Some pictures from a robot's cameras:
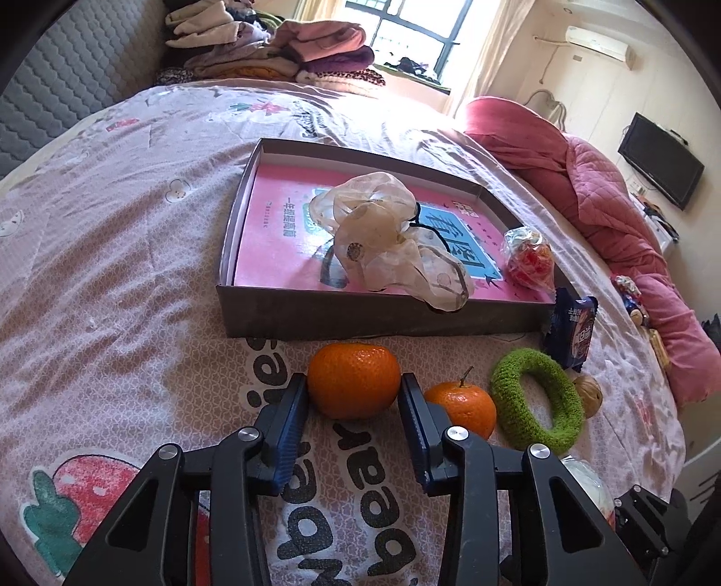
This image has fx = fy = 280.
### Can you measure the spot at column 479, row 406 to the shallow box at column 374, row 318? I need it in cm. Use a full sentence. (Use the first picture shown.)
Measured in 3D, the distance from the spot at column 479, row 406 to the shallow box at column 374, row 318 is 6.7 cm.

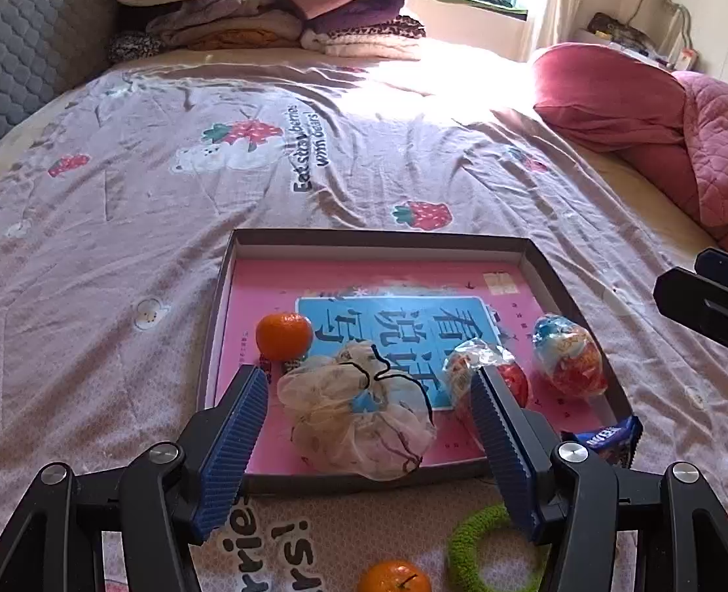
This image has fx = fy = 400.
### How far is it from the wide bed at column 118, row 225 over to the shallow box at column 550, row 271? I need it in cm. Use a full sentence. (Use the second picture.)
A string stretched from the wide bed at column 118, row 225 to the shallow box at column 550, row 271 would measure 44.5 cm.

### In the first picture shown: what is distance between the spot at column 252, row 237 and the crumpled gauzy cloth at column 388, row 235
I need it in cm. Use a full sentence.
The crumpled gauzy cloth at column 388, row 235 lies at a distance from the spot at column 252, row 237 of about 10.2 cm.

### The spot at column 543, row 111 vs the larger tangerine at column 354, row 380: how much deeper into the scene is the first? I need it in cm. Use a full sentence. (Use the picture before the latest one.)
Relative to the larger tangerine at column 354, row 380, the spot at column 543, row 111 is further back by 206.6 cm.

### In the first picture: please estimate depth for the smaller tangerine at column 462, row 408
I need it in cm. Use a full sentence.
The smaller tangerine at column 462, row 408 appears at a camera distance of 10.8 cm.

